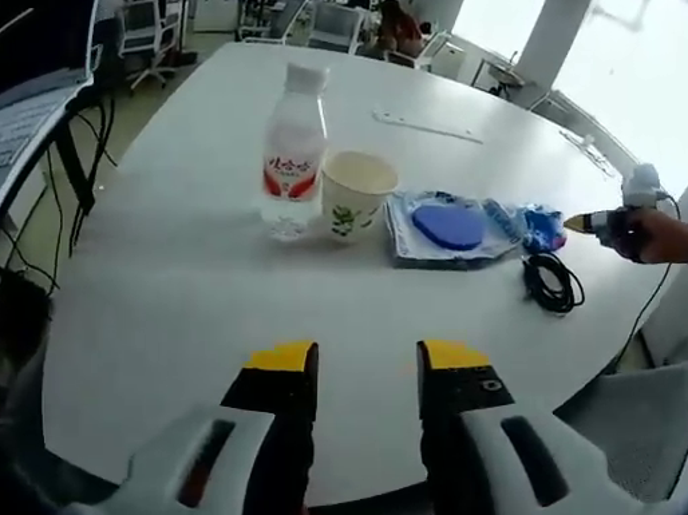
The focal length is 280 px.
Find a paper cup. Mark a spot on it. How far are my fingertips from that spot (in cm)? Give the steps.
Where the fingertips would meet: at (362, 328), depth ≈ 12.4 cm
Paper cup: at (358, 195), depth ≈ 24.9 cm
Forward = object depth - fingertip depth = 24.9 - 12.4 = 12.5 cm
Right of the fingertips ≈ -0.6 cm
Down from the fingertips ≈ -7.2 cm
Straight-line distance = √(forward² + right² + down²) = √(12.5² + (-0.6)² + (-7.2)²) = 14.4 cm
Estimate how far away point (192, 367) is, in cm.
16.8
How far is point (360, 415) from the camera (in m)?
0.182
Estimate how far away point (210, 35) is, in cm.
347.9
